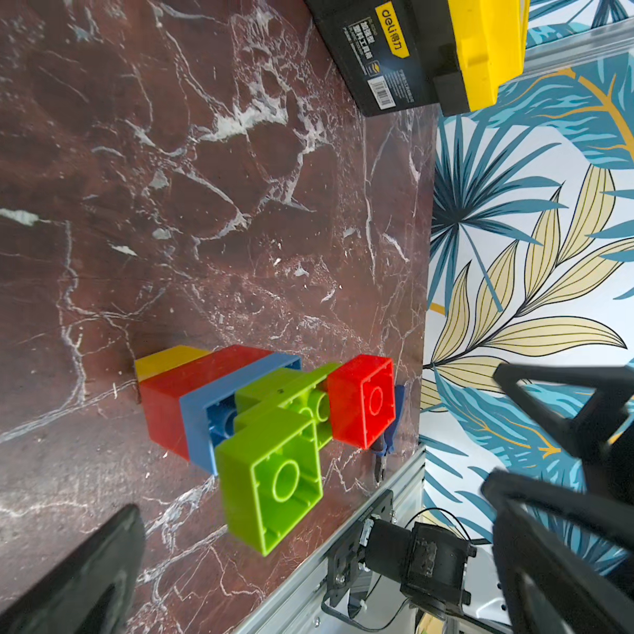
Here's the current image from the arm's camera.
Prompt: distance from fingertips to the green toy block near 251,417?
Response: 5.4 centimetres

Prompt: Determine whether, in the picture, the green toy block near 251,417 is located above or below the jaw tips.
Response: above

